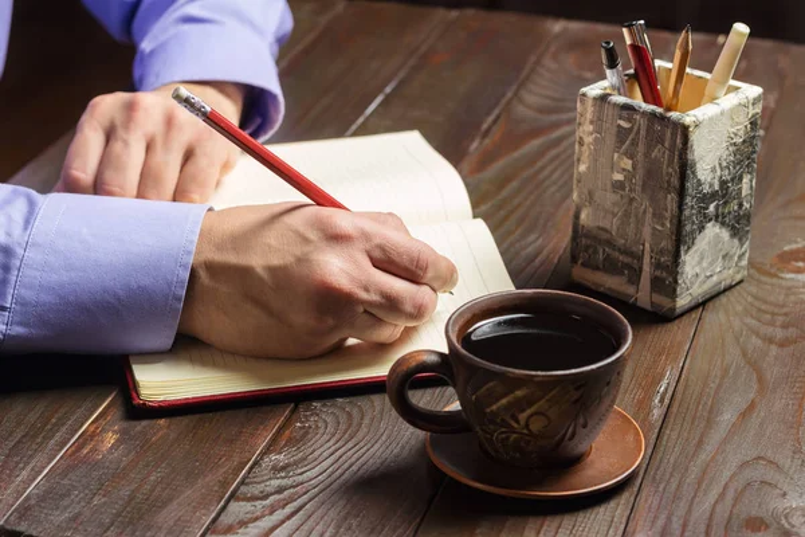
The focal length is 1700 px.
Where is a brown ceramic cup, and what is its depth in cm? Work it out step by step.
Location: (521, 395)
Endpoints: (389, 392), (620, 376)
Span in pixels = sqrt((620 - 389)^2 + (392 - 376)^2) = 232 px
True span ≈ 9.7 cm
Distance = focal length * true span / span in pixels = 1700 * 9.7 / 232 = 71.1 cm
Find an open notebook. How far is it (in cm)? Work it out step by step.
Location: (357, 188)
Endpoints: (148, 406), (456, 172)
Span in pixels = sqrt((456 - 148)^2 + (406 - 172)^2) = 387 px
True span ≈ 21.2 cm
Distance = focal length * true span / span in pixels = 1700 * 21.2 / 387 = 93.1 cm
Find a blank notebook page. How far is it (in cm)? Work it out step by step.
Location: (341, 363)
Endpoints: (142, 398), (505, 269)
Span in pixels = sqrt((505 - 142)^2 + (398 - 269)^2) = 385 px
True span ≈ 18.7 cm
Distance = focal length * true span / span in pixels = 1700 * 18.7 / 385 = 82.6 cm
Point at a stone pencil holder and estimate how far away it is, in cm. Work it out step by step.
Location: (663, 193)
Endpoints: (641, 306), (690, 70)
Span in pixels = sqrt((690 - 641)^2 + (306 - 70)^2) = 241 px
True span ≈ 12.2 cm
Distance = focal length * true span / span in pixels = 1700 * 12.2 / 241 = 86.1 cm
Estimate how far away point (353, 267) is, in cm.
82.4
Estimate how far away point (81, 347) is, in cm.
83.4
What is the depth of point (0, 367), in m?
0.84
